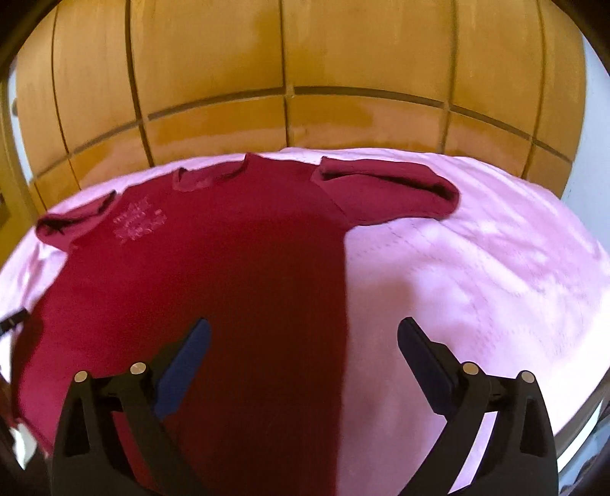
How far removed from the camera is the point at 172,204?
0.296 meters

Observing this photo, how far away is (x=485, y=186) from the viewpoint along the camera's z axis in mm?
359

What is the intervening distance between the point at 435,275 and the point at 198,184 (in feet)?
1.099

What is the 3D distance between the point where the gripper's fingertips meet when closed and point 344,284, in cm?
6.8

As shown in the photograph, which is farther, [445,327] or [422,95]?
[422,95]

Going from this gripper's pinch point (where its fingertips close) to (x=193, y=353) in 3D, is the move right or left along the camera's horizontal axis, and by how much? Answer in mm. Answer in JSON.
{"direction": "left", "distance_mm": 50}

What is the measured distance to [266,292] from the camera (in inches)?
7.27

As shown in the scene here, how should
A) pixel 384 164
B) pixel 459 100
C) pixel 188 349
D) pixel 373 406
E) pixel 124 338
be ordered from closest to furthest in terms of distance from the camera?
pixel 188 349 < pixel 373 406 < pixel 124 338 < pixel 384 164 < pixel 459 100

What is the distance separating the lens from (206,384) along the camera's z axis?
13.2 cm

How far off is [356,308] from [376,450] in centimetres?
10.6

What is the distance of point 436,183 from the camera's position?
0.259 m

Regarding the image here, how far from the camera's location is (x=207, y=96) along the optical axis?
1.315 feet

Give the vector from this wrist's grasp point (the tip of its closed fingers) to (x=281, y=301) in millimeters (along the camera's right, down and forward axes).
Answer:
(-19, 0, 49)

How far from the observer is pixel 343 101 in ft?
1.383

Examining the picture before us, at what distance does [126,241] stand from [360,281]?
0.292 metres

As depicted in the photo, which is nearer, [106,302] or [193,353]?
[193,353]

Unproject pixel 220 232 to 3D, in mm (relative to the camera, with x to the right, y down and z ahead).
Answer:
(-89, -23, 237)

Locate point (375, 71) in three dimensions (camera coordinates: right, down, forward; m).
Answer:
(0.147, -0.380, 0.365)

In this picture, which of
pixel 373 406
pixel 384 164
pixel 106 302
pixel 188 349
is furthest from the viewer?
pixel 384 164

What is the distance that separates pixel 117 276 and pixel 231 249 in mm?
142

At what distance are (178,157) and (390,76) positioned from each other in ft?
1.761

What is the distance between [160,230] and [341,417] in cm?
27.5

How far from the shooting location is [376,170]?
28.4 centimetres

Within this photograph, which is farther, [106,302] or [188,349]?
[106,302]

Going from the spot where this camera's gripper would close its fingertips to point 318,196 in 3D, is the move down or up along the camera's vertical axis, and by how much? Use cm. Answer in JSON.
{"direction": "up", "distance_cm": 10.1}

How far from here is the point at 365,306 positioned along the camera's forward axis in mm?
174

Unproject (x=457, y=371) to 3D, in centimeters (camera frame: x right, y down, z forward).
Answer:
(5.6, 4.3, 6.6)
